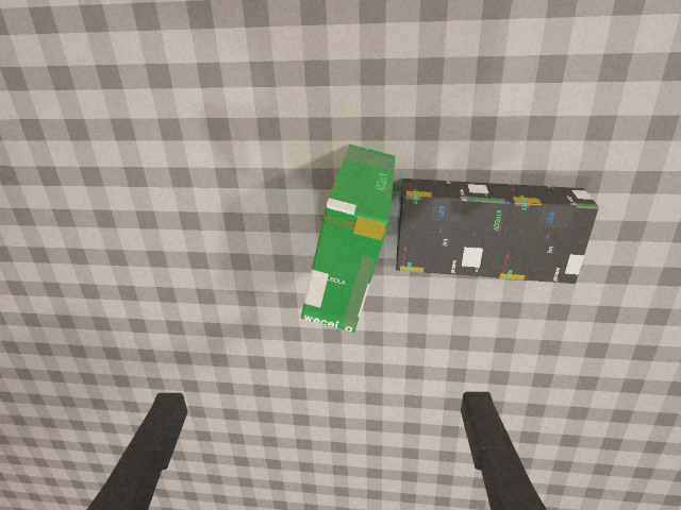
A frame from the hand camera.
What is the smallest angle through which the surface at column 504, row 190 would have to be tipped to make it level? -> about 90°
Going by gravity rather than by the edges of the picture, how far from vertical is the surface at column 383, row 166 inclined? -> about 0°
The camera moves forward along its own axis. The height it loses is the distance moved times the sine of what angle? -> about 59°
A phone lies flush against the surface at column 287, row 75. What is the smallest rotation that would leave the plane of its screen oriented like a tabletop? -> about 0°
